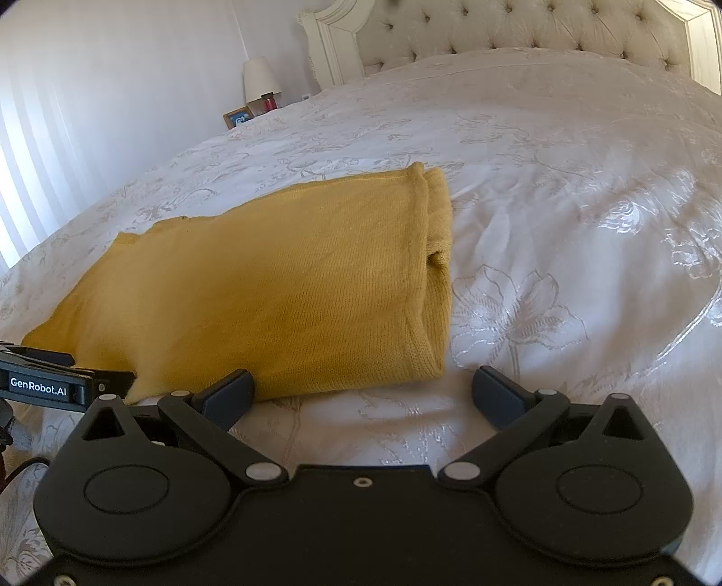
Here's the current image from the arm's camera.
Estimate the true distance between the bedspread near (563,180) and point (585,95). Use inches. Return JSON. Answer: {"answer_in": 15.8}
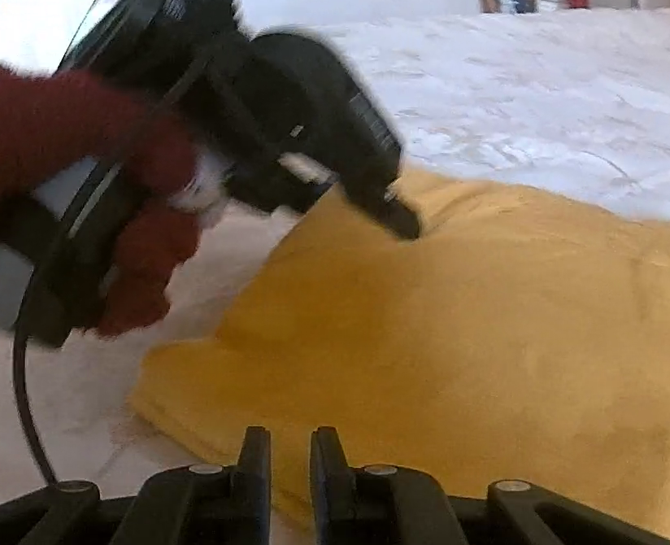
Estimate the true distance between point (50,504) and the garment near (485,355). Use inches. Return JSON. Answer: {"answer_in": 5.6}
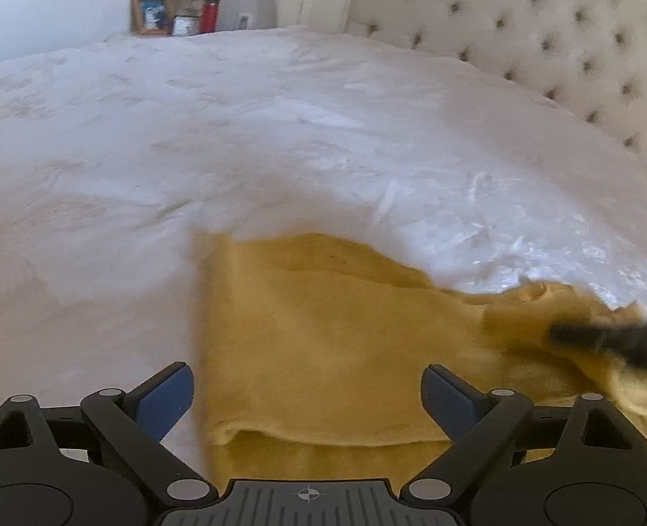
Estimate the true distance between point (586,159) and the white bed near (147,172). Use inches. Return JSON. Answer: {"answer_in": 34.8}
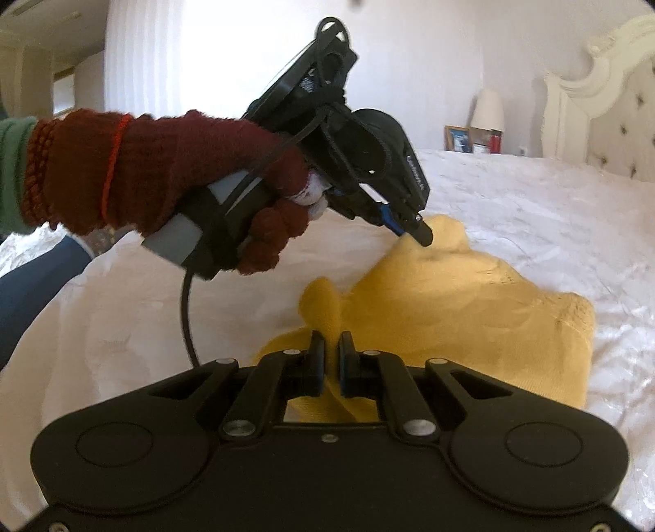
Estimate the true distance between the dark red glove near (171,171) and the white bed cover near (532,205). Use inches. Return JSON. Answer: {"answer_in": 22.1}
